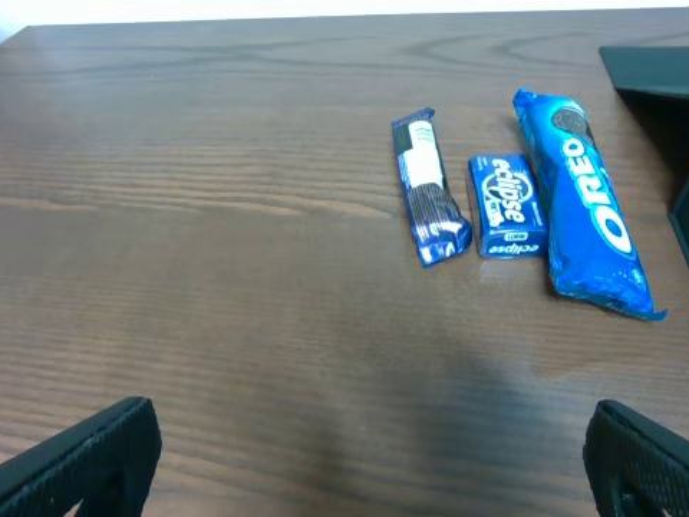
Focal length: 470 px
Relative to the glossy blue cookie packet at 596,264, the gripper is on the left.
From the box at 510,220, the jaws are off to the left as seen in the photo.
